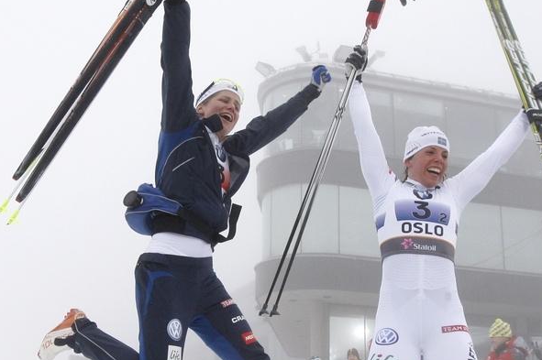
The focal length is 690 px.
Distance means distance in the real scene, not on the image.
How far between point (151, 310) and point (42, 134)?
1149 millimetres

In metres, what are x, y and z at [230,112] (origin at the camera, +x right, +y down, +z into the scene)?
(-0.25, -0.41, 4.24)

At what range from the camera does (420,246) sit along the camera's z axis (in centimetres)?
460

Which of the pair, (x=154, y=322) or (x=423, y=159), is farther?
(x=423, y=159)

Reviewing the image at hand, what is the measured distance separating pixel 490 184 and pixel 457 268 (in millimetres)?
3351

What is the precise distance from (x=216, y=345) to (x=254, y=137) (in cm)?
130

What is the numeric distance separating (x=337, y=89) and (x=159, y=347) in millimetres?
17538

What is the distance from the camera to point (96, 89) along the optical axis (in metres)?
3.81

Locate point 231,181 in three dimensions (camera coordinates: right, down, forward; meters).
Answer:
(-0.23, 0.01, 4.12)

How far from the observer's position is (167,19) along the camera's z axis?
375 centimetres

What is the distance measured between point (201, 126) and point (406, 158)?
1713mm

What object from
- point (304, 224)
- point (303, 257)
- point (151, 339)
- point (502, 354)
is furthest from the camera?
point (303, 257)

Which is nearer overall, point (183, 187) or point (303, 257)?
point (183, 187)

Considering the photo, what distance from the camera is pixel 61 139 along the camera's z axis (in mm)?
3845

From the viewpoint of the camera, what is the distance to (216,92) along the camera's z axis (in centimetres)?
432

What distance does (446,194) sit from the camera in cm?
481

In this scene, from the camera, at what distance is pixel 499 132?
26.1 m

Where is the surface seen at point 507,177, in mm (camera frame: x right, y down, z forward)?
(8995, -105, 25976)

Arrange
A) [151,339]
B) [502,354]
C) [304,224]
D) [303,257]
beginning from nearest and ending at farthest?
1. [151,339]
2. [304,224]
3. [502,354]
4. [303,257]

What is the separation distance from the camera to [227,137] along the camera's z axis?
422 centimetres

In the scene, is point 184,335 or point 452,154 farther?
point 452,154

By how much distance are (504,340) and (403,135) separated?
569 inches

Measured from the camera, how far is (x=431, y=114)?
2469 cm
